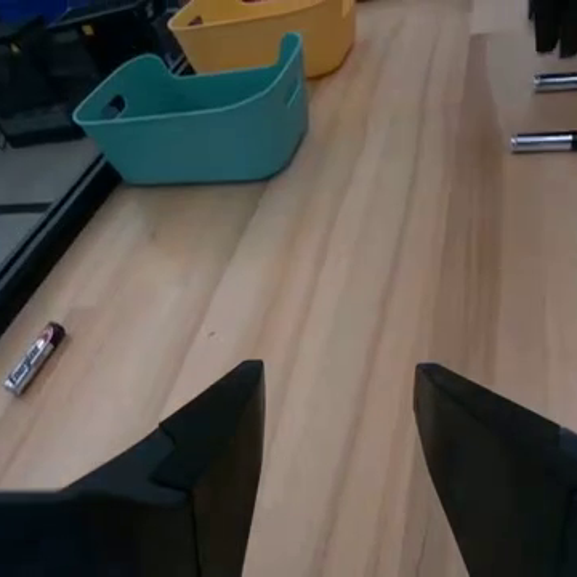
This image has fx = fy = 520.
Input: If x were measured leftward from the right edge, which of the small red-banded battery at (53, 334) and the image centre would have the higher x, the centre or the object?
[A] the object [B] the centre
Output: A
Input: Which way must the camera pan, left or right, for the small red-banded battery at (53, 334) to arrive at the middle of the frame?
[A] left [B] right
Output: A
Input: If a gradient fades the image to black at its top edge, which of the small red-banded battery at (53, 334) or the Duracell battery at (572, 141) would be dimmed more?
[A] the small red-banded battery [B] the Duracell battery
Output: B
